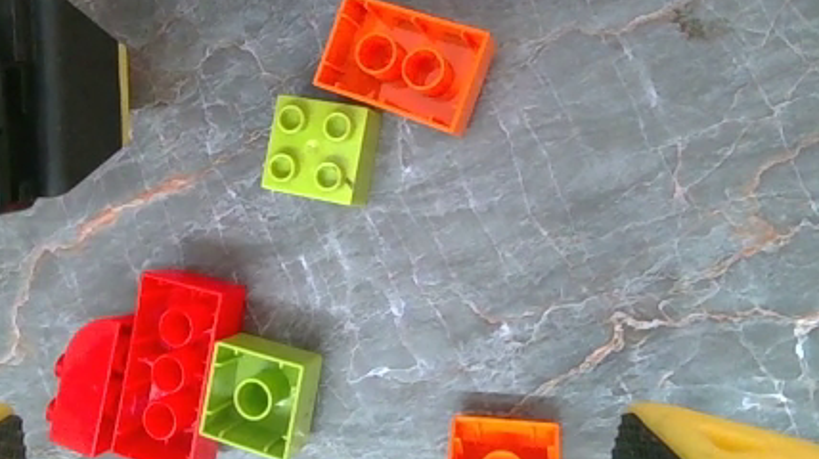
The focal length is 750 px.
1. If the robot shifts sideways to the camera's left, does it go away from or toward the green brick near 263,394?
toward
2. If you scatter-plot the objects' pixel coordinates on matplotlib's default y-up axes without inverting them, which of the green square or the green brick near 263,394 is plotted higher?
the green brick
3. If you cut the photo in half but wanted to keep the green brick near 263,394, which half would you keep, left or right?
left
